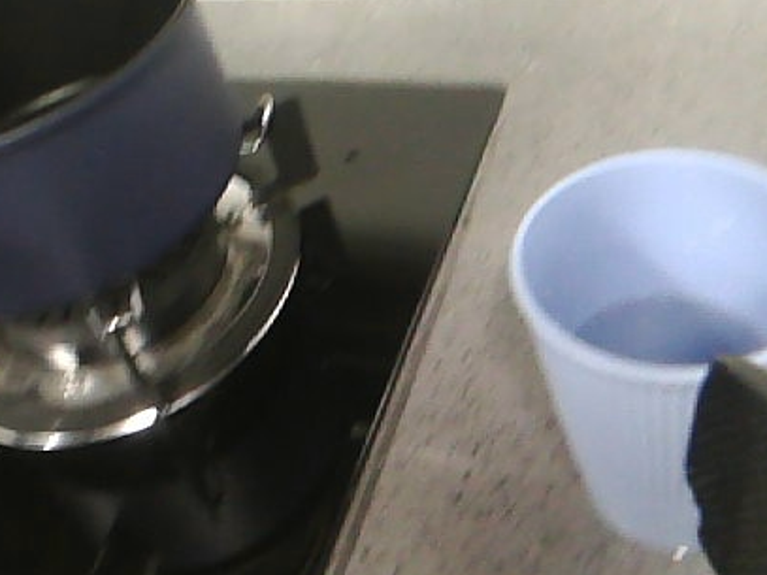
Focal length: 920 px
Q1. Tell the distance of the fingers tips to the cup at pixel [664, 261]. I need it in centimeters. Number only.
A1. 20.6

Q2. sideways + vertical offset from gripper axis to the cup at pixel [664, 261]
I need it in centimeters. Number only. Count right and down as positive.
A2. [10.5, 5.6]

